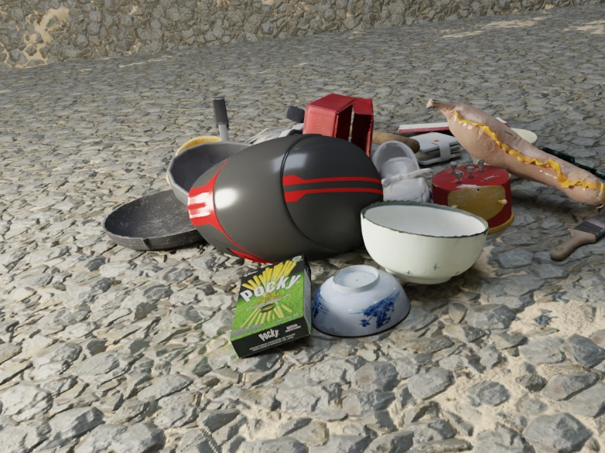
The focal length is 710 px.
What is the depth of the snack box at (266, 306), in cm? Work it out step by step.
Edge pixels: (302, 256), (239, 357)
Actual size ≈ 13.5 cm
Size in the image = sqrt((302 - 239)^2 + (357 - 256)^2) = 119 px
Distance from the camera = focal length * actual size / size in the image = 710 * 13.5 / 119 = 80.5 cm
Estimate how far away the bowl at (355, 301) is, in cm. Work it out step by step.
Edge pixels: (312, 301), (409, 301)
Actual size ≈ 11.0 cm
Size in the image = 409 - 312 = 97 px
Distance from the camera = focal length * actual size / size in the image = 710 * 11.0 / 97 = 80.5 cm
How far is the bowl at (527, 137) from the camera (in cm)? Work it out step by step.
Edge pixels: (493, 136), (513, 181)
Actual size ≈ 8.1 cm
Size in the image = sqrt((513 - 493)^2 + (181 - 136)^2) = 49 px
Distance from the camera = focal length * actual size / size in the image = 710 * 8.1 / 49 = 117.4 cm
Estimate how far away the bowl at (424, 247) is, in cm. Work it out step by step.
Edge pixels: (361, 231), (485, 243)
Actual size ≈ 15.1 cm
Size in the image = sqrt((485 - 361)^2 + (243 - 231)^2) = 125 px
Distance from the camera = focal length * actual size / size in the image = 710 * 15.1 / 125 = 85.8 cm
